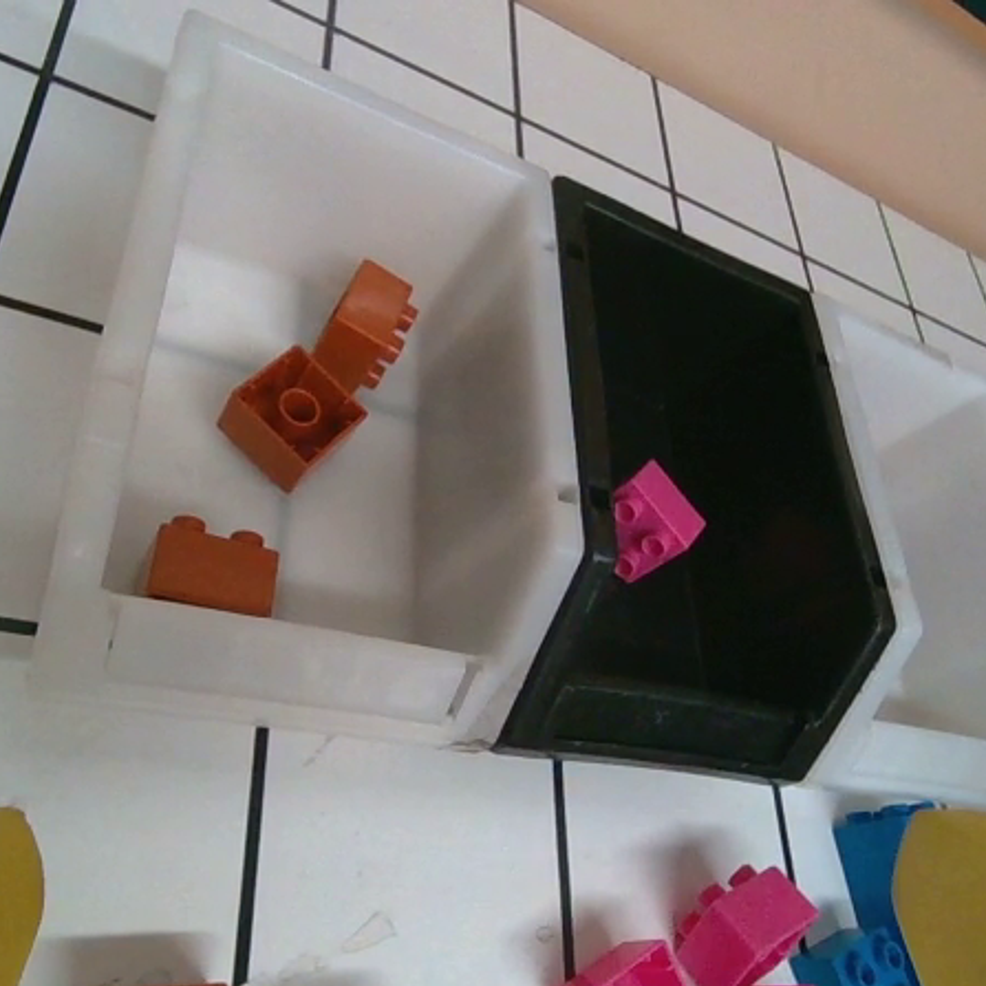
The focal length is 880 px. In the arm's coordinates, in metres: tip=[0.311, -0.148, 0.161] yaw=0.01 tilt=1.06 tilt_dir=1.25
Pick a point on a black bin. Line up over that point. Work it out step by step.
Black bin: at (724, 662)
Where the gripper would land: (146, 945)
Error right in the picture ≈ 0.189 m
Error up in the picture ≈ 0.101 m
Picture right, in the arm's axes = (cos(yaw), sin(yaw)) = (cos(0.01), sin(0.01)) = (1.000, 0.010)
Picture up, in the arm's axes = (-sin(yaw), cos(yaw)) = (-0.010, 1.000)
Move = error right · picture right + error up · picture up = 0.189 · (1.000, 0.010) + 0.101 · (-0.010, 1.000) = (0.188, 0.103) m
New position = tip + move = (0.311, -0.148) + (0.188, 0.103) = (0.499, -0.045) m
Length of the move = √(0.188² + 0.103²) = 0.214 m
Lined up already (within 0.02 m)? 0.214 ≥ 0.02, so no
